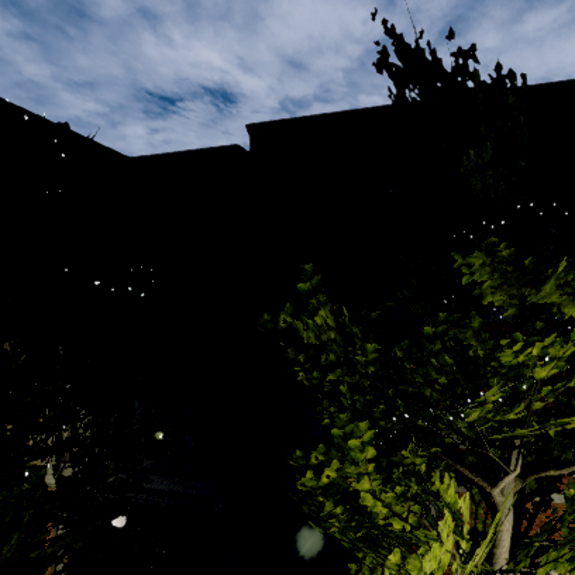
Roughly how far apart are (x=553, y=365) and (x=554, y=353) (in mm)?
168

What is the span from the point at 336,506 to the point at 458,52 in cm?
423

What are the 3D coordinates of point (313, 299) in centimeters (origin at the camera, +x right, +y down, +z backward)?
(24, 10, -377)

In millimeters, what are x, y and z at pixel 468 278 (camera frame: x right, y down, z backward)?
(1575, -80, -3715)

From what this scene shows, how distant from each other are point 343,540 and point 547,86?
335 inches

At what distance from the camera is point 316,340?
3.46m

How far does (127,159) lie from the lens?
39.3 ft

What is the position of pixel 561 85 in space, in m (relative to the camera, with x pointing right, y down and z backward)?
(5.11, -3.77, -7.81)

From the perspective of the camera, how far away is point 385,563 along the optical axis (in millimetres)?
3644

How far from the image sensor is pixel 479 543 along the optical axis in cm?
536

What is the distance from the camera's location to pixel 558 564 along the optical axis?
2697 mm

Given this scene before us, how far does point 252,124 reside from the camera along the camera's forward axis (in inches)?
418

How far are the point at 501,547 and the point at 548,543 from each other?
160 inches

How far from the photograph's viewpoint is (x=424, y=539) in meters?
3.55

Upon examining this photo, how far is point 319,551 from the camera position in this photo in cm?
980

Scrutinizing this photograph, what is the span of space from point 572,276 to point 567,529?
3.07m

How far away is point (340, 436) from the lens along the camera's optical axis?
3783 millimetres
